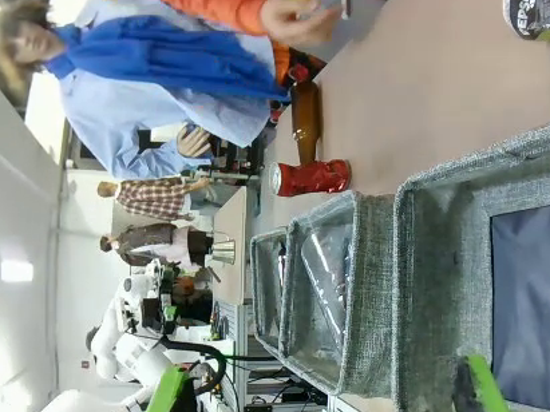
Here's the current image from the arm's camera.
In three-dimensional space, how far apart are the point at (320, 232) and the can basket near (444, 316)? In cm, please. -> 33 centimetres
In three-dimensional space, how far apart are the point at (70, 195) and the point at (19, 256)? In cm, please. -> 151 centimetres
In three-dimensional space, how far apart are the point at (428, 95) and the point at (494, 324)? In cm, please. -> 28 centimetres
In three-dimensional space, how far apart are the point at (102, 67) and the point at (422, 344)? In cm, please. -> 112 centimetres
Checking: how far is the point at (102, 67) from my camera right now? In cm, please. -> 121 centimetres
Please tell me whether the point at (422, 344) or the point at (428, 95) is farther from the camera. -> the point at (428, 95)
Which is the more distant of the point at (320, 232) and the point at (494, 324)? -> the point at (320, 232)
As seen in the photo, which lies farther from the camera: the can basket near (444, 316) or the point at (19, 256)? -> the point at (19, 256)
